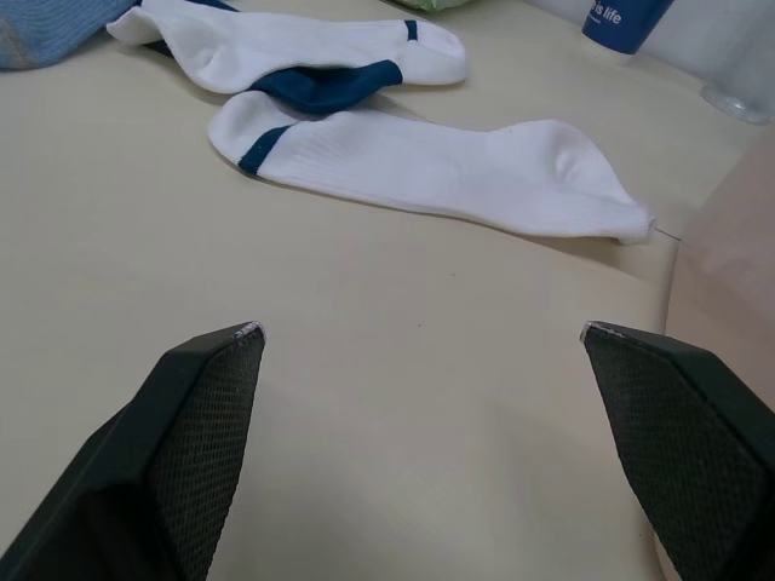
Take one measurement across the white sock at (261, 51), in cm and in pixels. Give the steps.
True span ≈ 20.7 cm
Edge pixels: (118, 39), (465, 70)
Span in pixels = sqrt((465 - 118)^2 + (70 - 39)^2) = 348 px
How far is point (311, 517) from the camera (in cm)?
10.8
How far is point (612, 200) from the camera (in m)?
0.243
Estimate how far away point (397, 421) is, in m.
0.135
